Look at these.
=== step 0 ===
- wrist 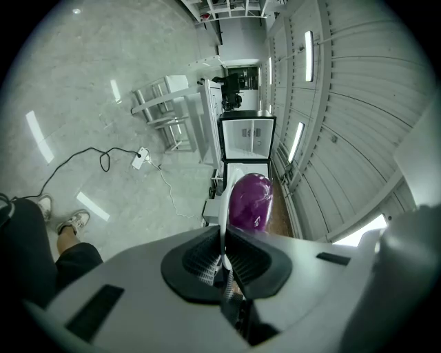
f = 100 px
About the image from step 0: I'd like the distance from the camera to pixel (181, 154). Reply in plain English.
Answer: Pixel (181, 154) sits about 1.7 m away.
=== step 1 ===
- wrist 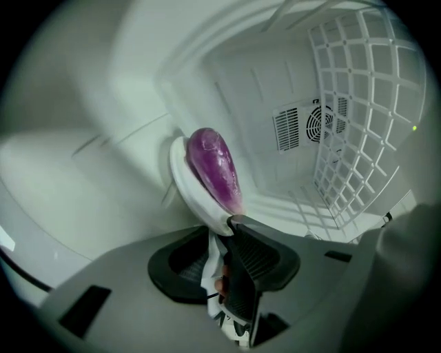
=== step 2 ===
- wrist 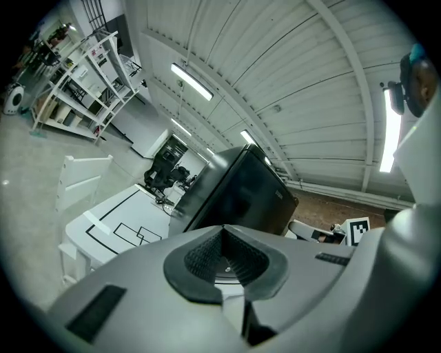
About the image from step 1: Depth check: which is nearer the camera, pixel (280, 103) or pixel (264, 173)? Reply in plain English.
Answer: Pixel (280, 103) is nearer the lens.
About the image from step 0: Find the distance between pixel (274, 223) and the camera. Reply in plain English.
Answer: Depth: 2.8 m.
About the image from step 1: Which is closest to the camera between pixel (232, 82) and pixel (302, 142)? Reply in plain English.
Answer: That's pixel (232, 82).
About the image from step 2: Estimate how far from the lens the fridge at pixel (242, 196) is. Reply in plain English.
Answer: 0.3 m or so.
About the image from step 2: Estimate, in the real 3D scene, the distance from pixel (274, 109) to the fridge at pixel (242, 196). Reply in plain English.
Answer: roughly 2.1 m
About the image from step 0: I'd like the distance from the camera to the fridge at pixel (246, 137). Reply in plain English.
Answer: The depth is 1.1 m.
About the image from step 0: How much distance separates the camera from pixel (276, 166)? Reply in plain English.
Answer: I'd say 4.4 m.
